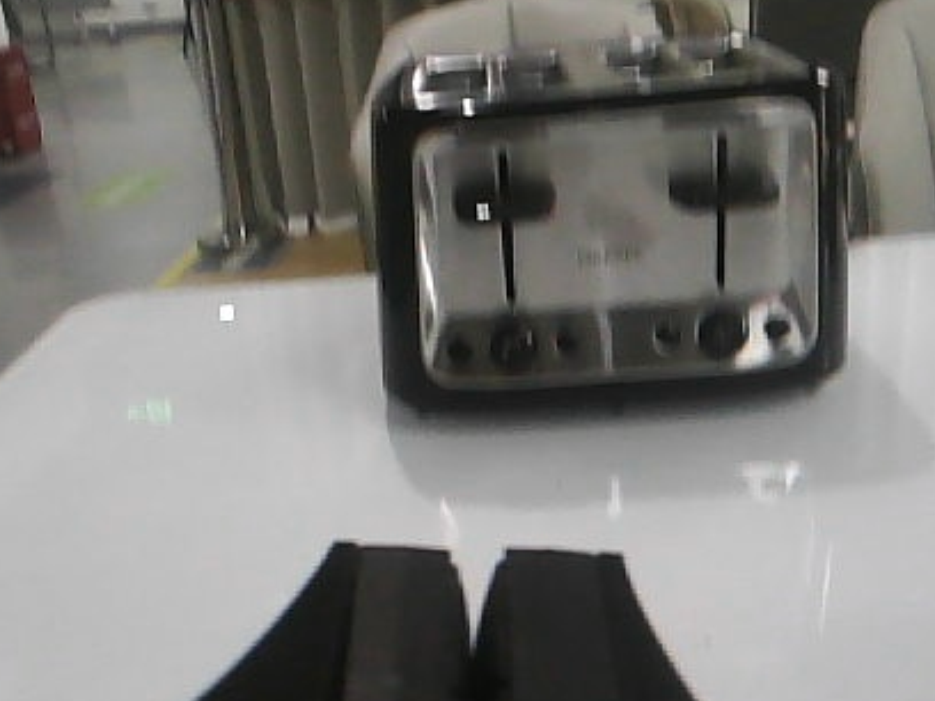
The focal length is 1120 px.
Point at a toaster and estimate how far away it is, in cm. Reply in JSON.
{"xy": [610, 216], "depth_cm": 60.5}
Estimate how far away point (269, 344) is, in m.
0.81
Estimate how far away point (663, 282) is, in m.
0.62
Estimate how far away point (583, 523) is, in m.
0.54
